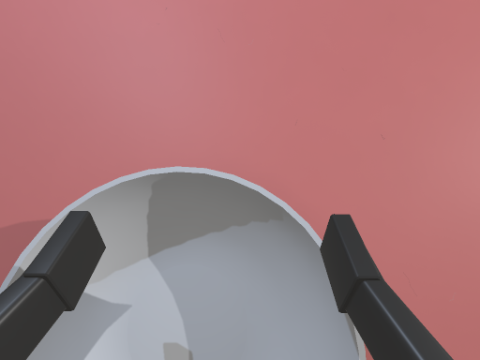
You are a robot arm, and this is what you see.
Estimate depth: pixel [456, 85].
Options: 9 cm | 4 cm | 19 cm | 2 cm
19 cm
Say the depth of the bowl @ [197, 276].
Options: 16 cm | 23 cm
16 cm
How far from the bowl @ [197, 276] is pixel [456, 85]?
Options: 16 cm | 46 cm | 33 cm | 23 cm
23 cm
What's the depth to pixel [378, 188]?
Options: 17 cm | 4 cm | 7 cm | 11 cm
17 cm
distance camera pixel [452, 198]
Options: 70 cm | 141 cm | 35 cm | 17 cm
17 cm
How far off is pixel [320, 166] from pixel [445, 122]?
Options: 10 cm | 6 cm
10 cm
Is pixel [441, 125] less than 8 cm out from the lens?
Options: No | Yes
No
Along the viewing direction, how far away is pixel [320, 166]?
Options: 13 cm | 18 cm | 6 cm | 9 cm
18 cm
